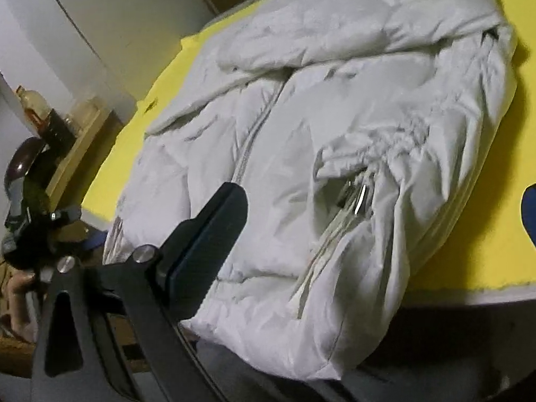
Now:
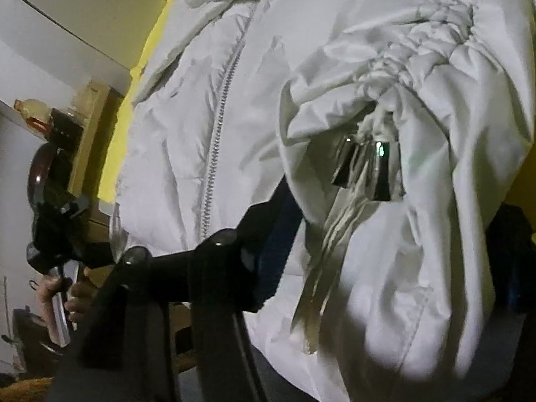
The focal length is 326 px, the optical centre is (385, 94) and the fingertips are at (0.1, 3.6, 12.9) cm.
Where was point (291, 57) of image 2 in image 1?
[316, 136]
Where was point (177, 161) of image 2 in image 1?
[196, 197]
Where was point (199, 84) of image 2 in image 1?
[223, 137]
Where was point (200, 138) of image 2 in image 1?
[222, 181]
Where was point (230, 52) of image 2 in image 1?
[255, 119]
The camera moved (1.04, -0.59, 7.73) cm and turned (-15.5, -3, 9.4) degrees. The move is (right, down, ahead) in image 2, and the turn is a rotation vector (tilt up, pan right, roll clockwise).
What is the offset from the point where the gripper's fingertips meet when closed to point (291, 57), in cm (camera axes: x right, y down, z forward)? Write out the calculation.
Same point in image 1: (316, 136)
Lens distortion: small
With the camera's turn undone = (316, 136) rotated by (15.5, 3, -9.4) degrees = (334, 57)
Shift in x = 334 - 291 = 43 px
Pixels from centre = 334 - 385 = -51 px
Depth = (focal length * move right - pixels from centre * move ahead) / shift = (326 * 1.04 - (-51) * 7.73) / 43 = (339.04 - (-394.23)) / 43 = 733.27 / 43 = 17.1 cm
Right of the camera ≈ -5.1 cm
Down from the camera ≈ -2.0 cm
From the fingertips = (right, down, depth) - fingertips = (-5.1, -2.0, 17.1) - (0.1, 3.6, 12.9) = (-5.2, -5.6, 4.2) cm
Between the fingers? no
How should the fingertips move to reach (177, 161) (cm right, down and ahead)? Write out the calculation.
Same point in image 1: (196, 197)
Lens distortion: too large to triangulate
Estimated depth ≈ 21.7 cm
Right of the camera ≈ -16.6 cm
Down from the camera ≈ 5.4 cm
From the fingertips = (right, down, depth) - fingertips = (-16.6, 5.4, 21.7) - (0.1, 3.6, 12.9) = (-16.7, 1.8, 8.8) cm
Between the fingers? no
